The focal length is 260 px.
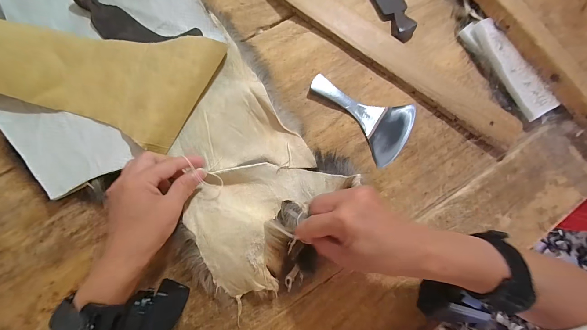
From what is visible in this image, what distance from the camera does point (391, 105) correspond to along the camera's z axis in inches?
13.38

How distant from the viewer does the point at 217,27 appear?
336mm

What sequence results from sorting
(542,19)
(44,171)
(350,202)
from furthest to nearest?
1. (542,19)
2. (44,171)
3. (350,202)

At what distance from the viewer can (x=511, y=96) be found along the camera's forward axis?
0.34 meters

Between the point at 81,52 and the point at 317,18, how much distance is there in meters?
0.29

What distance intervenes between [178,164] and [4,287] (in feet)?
0.78

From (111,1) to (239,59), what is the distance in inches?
7.30

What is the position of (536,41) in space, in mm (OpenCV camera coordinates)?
(302, -154, 324)

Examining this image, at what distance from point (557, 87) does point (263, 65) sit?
37.2 cm

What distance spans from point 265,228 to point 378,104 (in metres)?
0.21

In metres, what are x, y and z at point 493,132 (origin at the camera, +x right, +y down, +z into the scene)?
(0.252, -0.041, 0.329)

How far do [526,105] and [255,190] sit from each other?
35.8 centimetres

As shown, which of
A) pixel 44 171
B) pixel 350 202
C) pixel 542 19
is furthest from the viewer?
pixel 542 19

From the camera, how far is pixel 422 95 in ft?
1.10

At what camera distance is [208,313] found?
0.29 meters

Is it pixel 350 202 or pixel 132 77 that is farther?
pixel 132 77

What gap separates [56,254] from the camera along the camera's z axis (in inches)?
11.48

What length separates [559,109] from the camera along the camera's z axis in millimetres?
337

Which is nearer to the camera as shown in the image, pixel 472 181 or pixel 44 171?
pixel 44 171

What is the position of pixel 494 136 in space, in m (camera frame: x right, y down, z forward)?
(0.252, -0.036, 0.328)

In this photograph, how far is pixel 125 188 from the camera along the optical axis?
0.23m

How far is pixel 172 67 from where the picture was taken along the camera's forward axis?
0.29m

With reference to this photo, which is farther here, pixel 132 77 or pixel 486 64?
pixel 486 64
